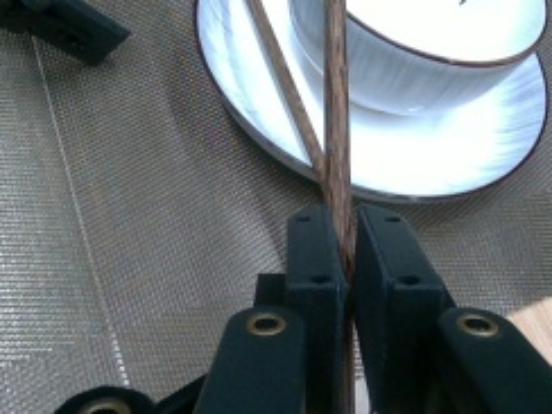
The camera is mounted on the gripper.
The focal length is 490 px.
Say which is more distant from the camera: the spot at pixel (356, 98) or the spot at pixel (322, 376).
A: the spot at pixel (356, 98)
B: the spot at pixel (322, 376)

A

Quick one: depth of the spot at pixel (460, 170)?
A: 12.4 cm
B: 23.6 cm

B

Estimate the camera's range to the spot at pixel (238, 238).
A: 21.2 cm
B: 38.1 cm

A

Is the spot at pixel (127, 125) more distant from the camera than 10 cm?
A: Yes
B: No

A

